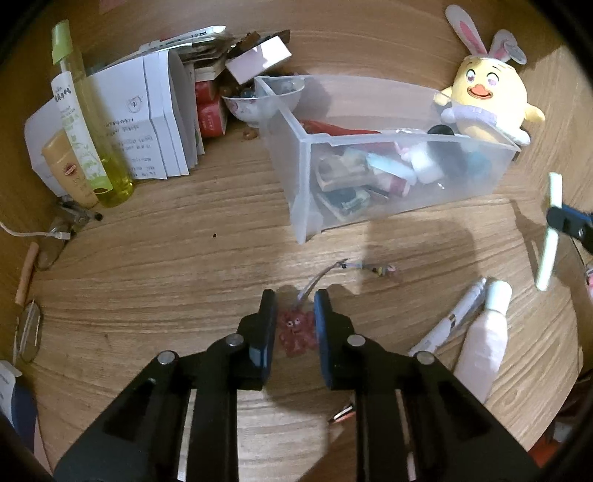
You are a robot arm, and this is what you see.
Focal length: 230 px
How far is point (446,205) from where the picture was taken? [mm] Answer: 185 mm
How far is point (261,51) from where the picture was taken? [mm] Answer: 194 mm
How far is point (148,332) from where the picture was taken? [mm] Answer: 114 mm
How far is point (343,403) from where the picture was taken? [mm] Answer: 94 mm
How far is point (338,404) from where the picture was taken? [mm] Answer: 94 mm
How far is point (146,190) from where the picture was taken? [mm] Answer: 200 mm
